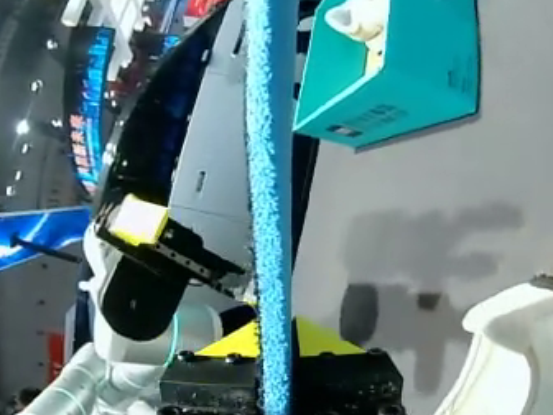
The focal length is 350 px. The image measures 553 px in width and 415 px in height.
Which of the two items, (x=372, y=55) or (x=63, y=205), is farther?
(x=63, y=205)

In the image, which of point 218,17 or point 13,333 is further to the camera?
point 13,333

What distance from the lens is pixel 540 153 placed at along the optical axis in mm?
260

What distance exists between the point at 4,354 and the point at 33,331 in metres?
0.95

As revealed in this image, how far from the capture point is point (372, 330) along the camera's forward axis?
50.3 cm

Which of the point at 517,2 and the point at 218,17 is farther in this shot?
the point at 218,17

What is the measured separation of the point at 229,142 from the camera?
2.59 m

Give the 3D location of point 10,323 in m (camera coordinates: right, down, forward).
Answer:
(-4.617, 2.072, 4.535)

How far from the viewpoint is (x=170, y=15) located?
17.434 ft

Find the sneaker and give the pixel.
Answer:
[522,374]

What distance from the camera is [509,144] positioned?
0.30m

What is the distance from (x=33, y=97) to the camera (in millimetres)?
4682

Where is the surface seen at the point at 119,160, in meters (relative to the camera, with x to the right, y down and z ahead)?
(-1.224, -0.357, 2.512)

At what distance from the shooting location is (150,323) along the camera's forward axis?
0.28 meters

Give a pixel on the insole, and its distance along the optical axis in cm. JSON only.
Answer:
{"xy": [274, 125], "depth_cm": 5.8}

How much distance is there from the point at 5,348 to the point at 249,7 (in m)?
7.05

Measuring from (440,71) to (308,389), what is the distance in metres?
0.38

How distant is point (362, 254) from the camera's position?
23.38 inches

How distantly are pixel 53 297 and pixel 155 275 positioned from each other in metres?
5.95
